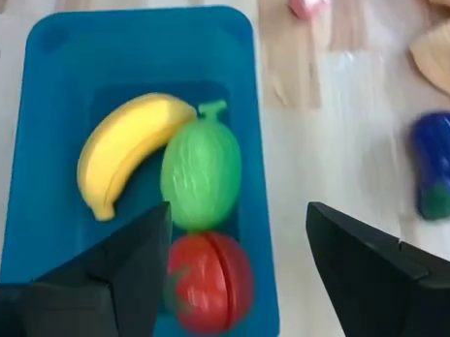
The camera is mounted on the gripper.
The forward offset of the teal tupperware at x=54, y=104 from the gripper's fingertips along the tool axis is 96mm.
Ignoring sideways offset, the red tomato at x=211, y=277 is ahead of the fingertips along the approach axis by 29mm.
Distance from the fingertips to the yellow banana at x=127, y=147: 110mm.
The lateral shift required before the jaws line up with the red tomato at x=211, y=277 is 13mm to the left.
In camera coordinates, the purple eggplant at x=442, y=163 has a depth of 199mm.
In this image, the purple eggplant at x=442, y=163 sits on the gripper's right.
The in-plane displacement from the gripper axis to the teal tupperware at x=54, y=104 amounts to 110mm to the left and 21mm up.
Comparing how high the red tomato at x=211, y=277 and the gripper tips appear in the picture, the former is lower.
